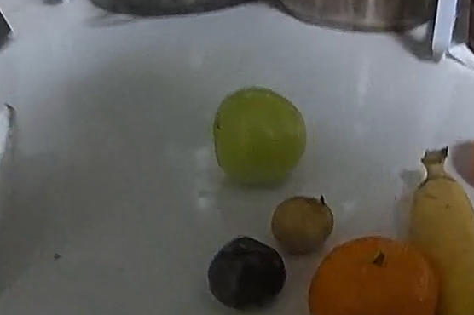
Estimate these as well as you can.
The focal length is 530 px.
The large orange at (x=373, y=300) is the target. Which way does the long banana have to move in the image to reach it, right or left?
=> Left.
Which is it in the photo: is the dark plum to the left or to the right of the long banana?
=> Left.
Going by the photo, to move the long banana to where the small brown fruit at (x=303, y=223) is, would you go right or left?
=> Left.
